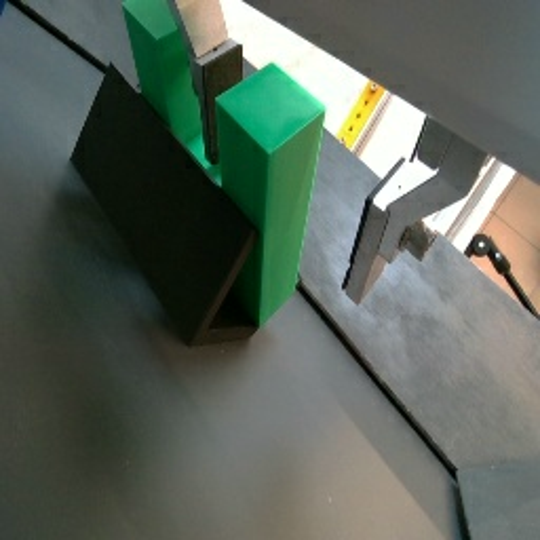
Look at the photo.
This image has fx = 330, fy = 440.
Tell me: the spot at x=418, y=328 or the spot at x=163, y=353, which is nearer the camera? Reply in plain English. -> Comparing the spot at x=418, y=328 and the spot at x=163, y=353, the smaller distance from the camera belongs to the spot at x=163, y=353.
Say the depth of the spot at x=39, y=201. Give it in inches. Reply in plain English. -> The picture puts the spot at x=39, y=201 at a depth of 5.5 in.
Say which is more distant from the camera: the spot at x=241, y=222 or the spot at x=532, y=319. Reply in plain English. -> Of the spot at x=241, y=222 and the spot at x=532, y=319, the one sitting further away is the spot at x=532, y=319.
